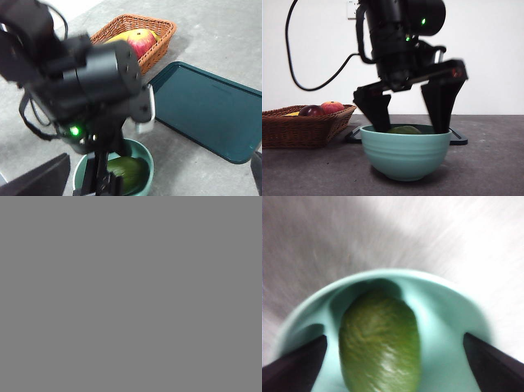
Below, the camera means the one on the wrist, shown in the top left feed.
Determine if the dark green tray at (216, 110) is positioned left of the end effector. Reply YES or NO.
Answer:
NO
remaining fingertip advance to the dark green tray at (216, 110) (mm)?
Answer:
333 millimetres
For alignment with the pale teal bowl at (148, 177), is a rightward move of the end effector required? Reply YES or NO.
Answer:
NO
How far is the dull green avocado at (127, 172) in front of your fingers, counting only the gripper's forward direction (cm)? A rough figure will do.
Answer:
19 centimetres
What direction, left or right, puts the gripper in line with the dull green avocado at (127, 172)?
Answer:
left
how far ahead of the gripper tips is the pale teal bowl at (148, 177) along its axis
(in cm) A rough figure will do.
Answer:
21 centimetres
